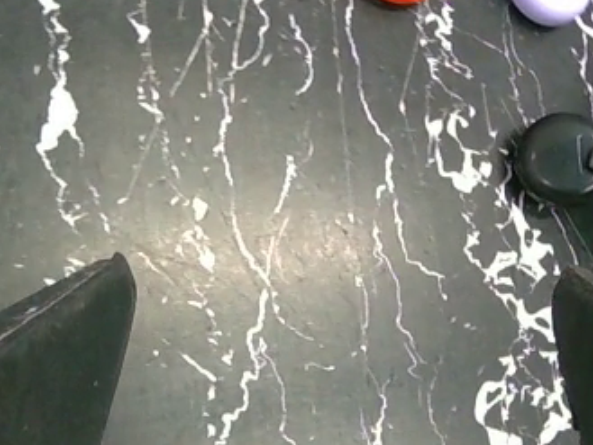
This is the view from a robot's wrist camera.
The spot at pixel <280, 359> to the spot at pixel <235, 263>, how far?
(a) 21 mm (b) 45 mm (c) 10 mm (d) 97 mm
b

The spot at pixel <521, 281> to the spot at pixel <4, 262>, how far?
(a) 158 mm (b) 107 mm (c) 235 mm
c

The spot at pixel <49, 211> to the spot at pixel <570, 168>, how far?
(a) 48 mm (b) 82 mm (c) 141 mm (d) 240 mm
d

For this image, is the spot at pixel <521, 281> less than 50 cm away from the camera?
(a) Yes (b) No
a

